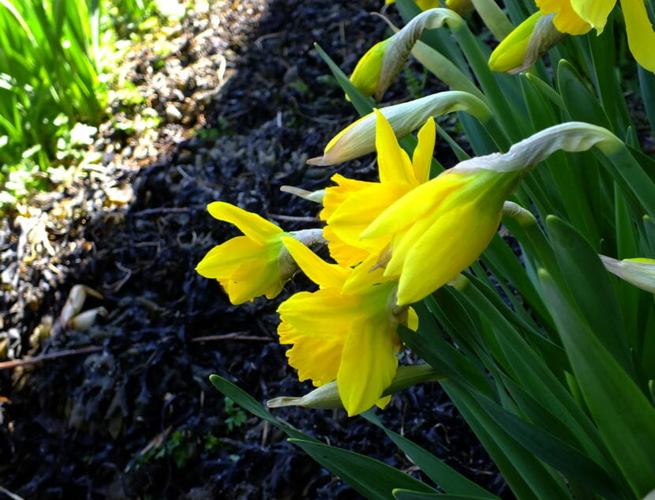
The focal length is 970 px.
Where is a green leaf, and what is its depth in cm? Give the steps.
Pixel: (361, 471)
Edge pixels: (289, 440), (434, 492)
Span in the image = √((434 − 289)² + (492 − 440)²) = 154 px
Real span ≈ 7.2 cm
Distance = focal length × real span ÷ span in the image = 970 × 7.2 ÷ 154 = 45.4 cm
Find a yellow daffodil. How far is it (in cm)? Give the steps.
Pixel: (344, 329)
Edge pixels: (293, 239), (379, 405)
Span in the image = √((379 − 293)² + (405 − 239)²) = 187 px
Real span ≈ 7.0 cm
Distance = focal length × real span ÷ span in the image = 970 × 7.0 ÷ 187 = 36.3 cm
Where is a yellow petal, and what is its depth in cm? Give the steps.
Pixel: (446, 250)
Edge pixels: (397, 302), (499, 206)
Span in the image = √((499 − 397)² + (302 − 206)²) = 140 px
Real span ≈ 4.6 cm
Distance = focal length × real span ÷ span in the image = 970 × 4.6 ÷ 140 = 31.9 cm
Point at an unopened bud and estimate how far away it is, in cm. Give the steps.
Pixel: (398, 122)
Edge pixels: (307, 161), (474, 96)
Span in the image = √((474 − 307)² + (161 − 96)²) = 179 px
Real span ≈ 7.5 cm
Distance = focal length × real span ÷ span in the image = 970 × 7.5 ÷ 179 = 40.6 cm
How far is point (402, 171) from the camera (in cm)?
34.9
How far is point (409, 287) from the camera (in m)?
0.315
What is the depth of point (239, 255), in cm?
44.8
